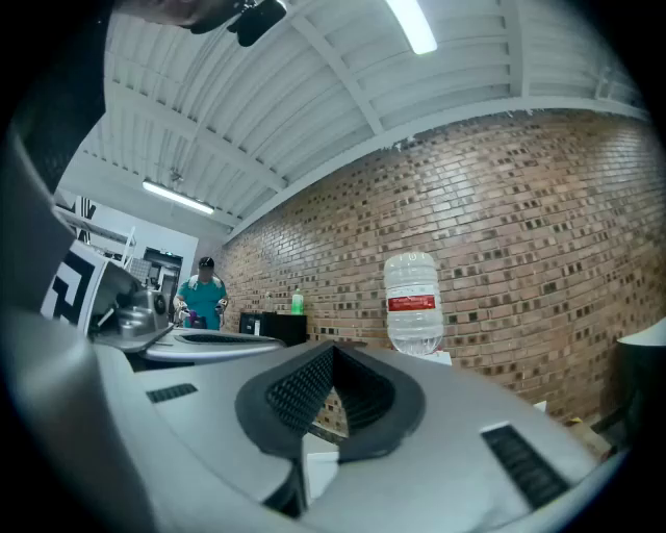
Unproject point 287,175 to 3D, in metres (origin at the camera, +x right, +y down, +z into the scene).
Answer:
(-0.640, -1.220, 1.994)

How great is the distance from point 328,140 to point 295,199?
791 mm

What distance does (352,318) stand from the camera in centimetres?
99.9

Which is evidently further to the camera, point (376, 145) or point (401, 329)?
point (376, 145)

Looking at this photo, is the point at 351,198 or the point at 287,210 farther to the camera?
the point at 287,210

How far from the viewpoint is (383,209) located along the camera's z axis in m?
1.060

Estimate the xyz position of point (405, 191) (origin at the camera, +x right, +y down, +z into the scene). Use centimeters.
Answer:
(50.3, -50.1, 99.0)

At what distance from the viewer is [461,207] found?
29.75 inches

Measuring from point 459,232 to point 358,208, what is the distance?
2.384ft

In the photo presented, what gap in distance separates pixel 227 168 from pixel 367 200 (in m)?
2.029

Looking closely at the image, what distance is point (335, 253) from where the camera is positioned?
120.8cm

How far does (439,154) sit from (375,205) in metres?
0.633

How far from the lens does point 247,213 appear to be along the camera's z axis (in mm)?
2624

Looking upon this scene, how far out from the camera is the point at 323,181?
5.028ft

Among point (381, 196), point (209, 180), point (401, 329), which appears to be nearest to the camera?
point (401, 329)

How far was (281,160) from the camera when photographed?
69.31 inches

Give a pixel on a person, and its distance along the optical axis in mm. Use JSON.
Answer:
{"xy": [205, 296], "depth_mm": 1525}

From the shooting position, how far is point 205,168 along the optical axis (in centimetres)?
167.4
